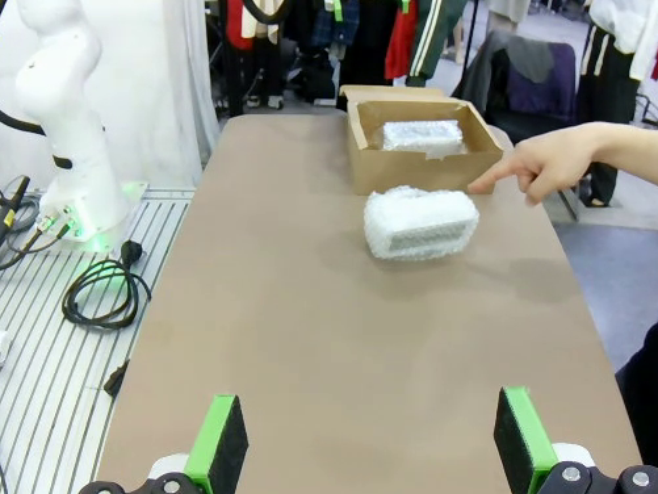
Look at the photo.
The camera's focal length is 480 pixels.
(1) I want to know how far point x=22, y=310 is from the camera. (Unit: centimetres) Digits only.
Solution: 75.1
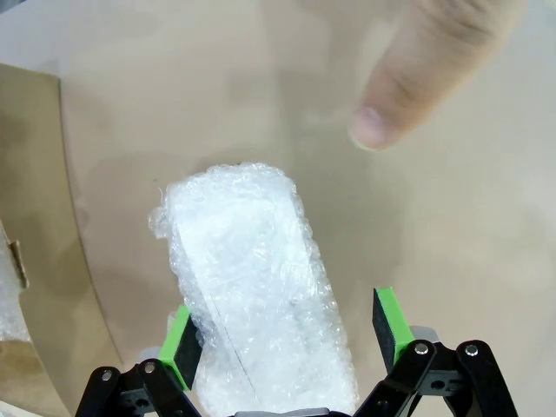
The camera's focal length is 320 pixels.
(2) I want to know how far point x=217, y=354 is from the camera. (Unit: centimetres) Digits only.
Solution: 12.2
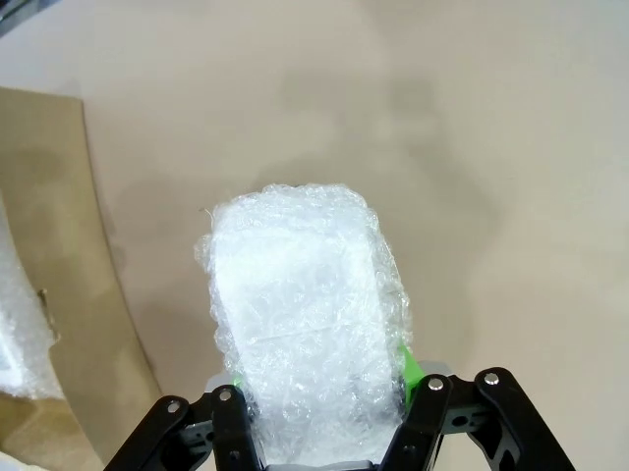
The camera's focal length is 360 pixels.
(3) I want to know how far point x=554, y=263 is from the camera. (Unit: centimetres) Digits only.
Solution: 18.5
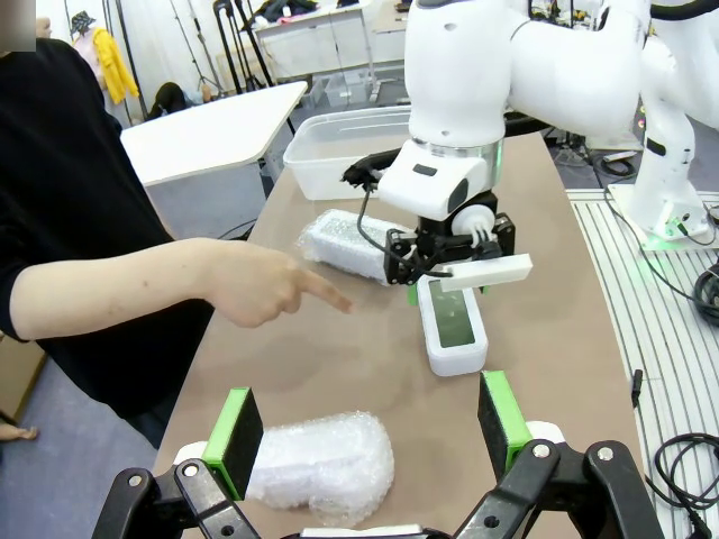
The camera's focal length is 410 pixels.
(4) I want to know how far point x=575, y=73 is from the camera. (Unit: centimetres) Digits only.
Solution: 25.9
